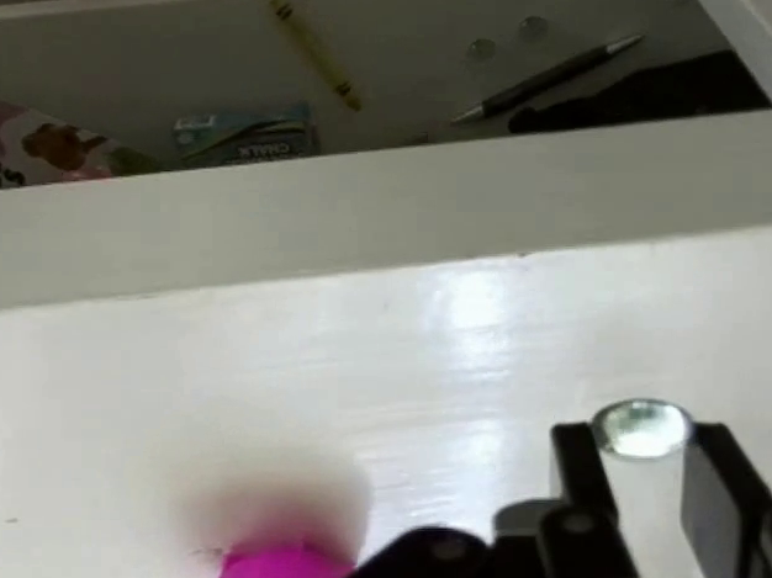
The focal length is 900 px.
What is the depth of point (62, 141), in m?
0.597
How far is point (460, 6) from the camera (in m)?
0.576
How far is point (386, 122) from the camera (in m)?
0.623
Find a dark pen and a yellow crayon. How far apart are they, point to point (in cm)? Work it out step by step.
Dark pen: pixel (599, 56), depth ~ 60.0 cm
Yellow crayon: pixel (303, 37), depth ~ 58.0 cm
Offset in the image plane ~ 19.2 cm
Depth offset = 60.0 - 58.0 = 2.0 cm
Straight-line distance = sqrt(offset in the image plane**2 + depth offset**2) = sqrt(19.2**2 + 2.0**2) = 19.3 cm
